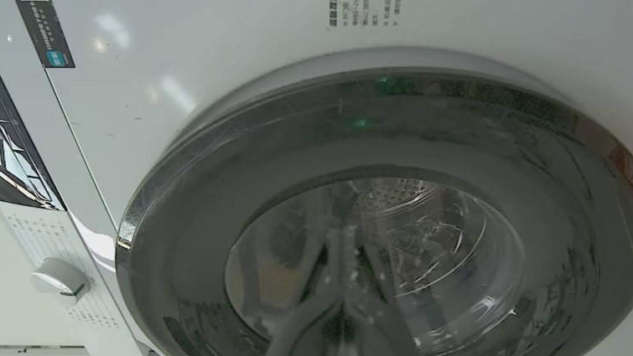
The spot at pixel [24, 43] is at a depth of 0.307 m.
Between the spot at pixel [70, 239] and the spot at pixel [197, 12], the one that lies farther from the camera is the spot at pixel [70, 239].
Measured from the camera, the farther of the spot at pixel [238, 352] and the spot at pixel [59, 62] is the spot at pixel [238, 352].
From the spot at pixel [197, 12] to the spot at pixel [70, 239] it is 0.285 m.
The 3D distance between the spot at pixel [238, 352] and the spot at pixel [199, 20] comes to 0.356 m.
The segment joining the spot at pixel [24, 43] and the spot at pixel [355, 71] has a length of 0.237 m.
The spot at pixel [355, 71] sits 0.261 m from the camera.
